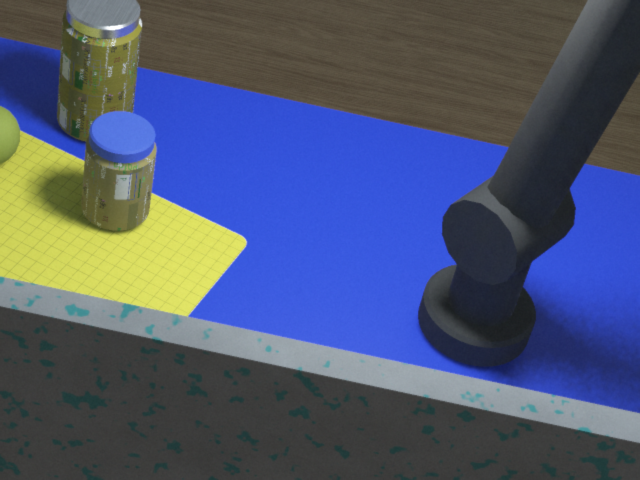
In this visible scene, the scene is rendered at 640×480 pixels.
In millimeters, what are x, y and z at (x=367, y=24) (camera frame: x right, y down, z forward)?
(104, -471, 3306)

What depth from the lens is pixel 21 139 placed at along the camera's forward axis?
156.3 cm

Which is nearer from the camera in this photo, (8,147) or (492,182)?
(492,182)

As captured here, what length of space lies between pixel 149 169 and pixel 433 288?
0.296m

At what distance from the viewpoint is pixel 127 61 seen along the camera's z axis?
1.513m

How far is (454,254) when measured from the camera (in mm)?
1380

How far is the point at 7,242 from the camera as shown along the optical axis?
1.455 m

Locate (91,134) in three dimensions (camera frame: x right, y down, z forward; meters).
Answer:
(-0.216, -0.100, 1.429)

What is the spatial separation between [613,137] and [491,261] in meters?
1.881

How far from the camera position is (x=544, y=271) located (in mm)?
1550

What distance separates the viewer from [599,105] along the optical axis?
1.222 m

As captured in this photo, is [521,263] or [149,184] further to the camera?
[149,184]

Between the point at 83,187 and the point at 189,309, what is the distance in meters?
0.164

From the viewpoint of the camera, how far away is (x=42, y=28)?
10.199 ft

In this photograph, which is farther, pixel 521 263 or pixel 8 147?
pixel 8 147

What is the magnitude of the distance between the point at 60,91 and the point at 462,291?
467mm

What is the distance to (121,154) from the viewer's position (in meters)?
1.417
